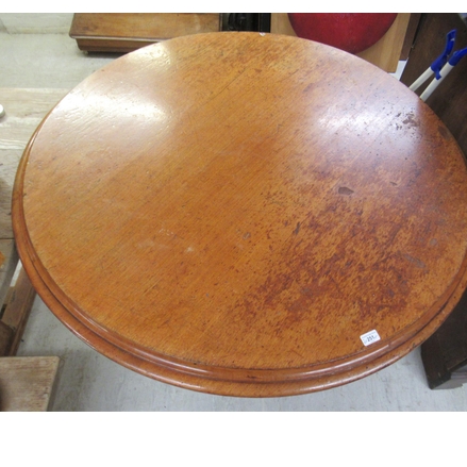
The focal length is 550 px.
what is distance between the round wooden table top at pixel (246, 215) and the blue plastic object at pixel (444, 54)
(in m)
About 0.67 m
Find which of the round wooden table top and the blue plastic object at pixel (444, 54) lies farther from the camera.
The blue plastic object
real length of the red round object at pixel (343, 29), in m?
About 0.37 m
